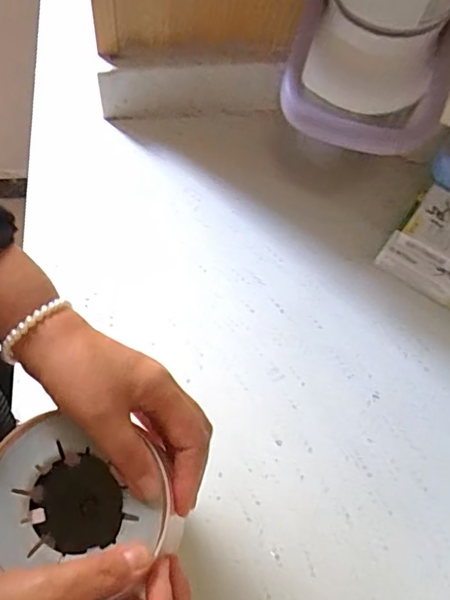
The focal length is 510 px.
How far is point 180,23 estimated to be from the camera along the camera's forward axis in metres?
0.518

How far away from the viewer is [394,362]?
0.478 meters

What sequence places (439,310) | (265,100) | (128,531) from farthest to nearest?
(265,100) > (439,310) > (128,531)

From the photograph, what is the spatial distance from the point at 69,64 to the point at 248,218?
2.020ft

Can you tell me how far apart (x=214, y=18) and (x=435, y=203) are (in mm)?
266

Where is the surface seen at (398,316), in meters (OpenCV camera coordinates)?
(0.154, 0.019, 0.498)

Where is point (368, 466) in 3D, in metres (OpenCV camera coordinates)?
(0.118, 0.142, 0.438)

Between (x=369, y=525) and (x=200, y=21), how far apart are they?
475 mm

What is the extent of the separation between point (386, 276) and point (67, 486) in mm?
344

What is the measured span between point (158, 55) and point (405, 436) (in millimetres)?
421

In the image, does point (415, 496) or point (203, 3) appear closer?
point (415, 496)

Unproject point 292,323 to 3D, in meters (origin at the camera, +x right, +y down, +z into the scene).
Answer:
(0.058, 0.024, 0.484)

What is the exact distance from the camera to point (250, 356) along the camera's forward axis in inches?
18.46

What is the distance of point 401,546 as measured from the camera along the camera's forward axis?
41.3 centimetres

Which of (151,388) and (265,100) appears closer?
(151,388)

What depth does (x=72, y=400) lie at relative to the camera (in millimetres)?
247

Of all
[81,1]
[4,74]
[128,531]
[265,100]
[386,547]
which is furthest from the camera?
[4,74]

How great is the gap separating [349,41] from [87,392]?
32.6cm

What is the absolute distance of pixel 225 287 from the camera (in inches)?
19.28

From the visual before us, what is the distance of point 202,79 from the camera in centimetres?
53.5

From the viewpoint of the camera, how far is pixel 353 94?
0.431 m

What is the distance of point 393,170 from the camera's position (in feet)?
1.851

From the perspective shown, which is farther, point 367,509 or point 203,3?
point 203,3
